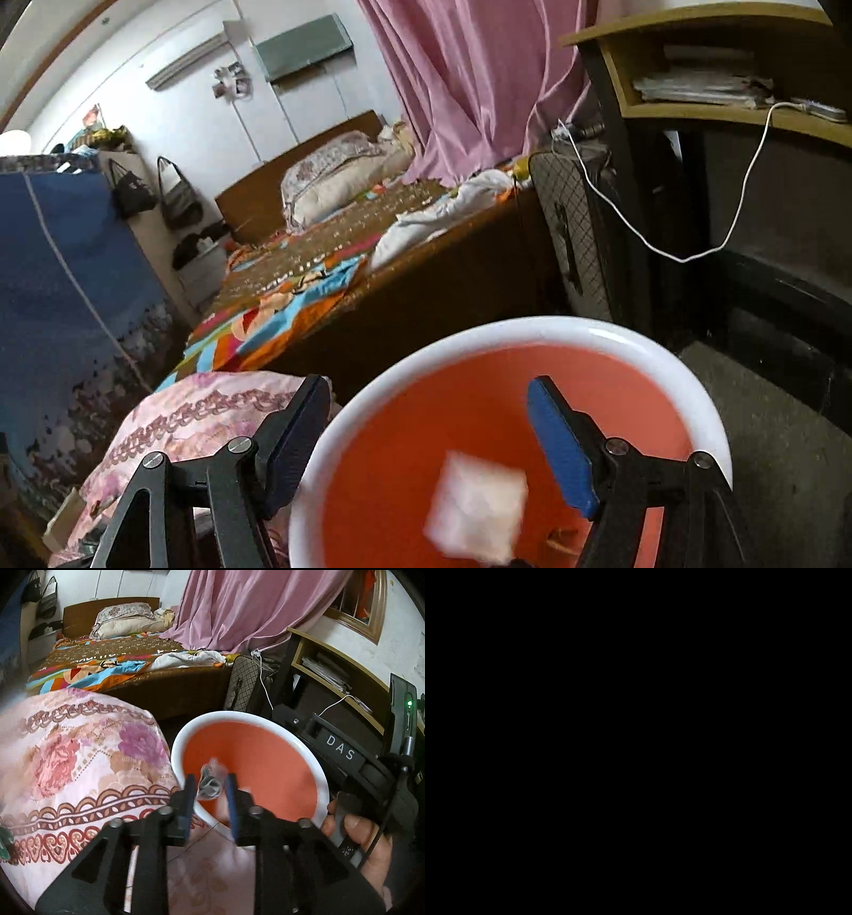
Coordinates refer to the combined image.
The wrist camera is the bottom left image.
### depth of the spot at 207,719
approximately 301mm

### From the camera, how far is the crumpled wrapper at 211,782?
approximately 121mm

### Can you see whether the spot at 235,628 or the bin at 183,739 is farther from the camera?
the spot at 235,628

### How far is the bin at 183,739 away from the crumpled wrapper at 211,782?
approximately 135mm

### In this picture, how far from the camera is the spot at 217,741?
approximately 330mm

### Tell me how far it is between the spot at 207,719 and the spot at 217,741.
approximately 55mm

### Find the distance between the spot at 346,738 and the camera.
approximately 75mm

